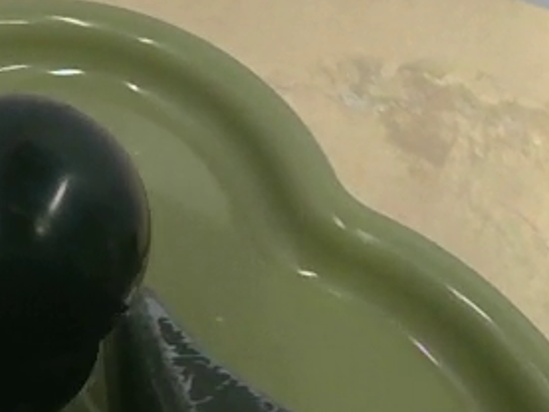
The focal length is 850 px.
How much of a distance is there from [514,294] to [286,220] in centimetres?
34.9

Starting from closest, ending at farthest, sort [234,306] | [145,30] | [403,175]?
[234,306], [145,30], [403,175]

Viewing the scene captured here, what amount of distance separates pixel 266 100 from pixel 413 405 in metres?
0.067

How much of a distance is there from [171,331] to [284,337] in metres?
0.046

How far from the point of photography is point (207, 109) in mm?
185

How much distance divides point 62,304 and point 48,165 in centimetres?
1.5

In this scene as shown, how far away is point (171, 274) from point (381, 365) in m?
0.041

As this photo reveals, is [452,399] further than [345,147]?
No

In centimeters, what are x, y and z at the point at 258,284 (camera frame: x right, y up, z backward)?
(-0.4, -1.5, -16.7)

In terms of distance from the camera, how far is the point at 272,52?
56.6 centimetres

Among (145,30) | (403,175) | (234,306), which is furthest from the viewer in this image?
(403,175)

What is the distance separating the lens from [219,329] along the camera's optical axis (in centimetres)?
16.0

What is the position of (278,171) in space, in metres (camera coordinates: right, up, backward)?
(0.000, 0.007, -0.176)

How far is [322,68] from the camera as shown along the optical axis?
22.35 inches

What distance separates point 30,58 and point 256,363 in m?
0.084

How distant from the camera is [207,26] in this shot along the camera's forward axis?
567 mm

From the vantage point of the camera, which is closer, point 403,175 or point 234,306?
point 234,306

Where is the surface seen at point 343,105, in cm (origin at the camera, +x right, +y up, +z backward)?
(4.0, 6.3, -55.2)

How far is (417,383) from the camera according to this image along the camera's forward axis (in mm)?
164

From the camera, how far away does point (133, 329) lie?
4.69 inches

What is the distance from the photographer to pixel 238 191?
0.178m

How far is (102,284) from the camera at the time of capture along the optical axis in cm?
9.3

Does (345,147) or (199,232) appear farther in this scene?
(345,147)
